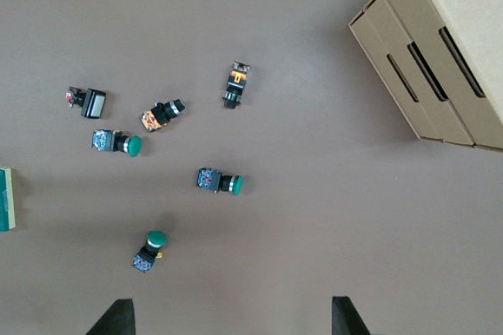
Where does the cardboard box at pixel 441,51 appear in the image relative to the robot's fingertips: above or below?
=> Above.
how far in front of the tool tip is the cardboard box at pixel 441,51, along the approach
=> 23.3 centimeters.
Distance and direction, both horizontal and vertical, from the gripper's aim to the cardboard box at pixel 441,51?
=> Right by 22.3 centimeters and up by 18.0 centimeters.
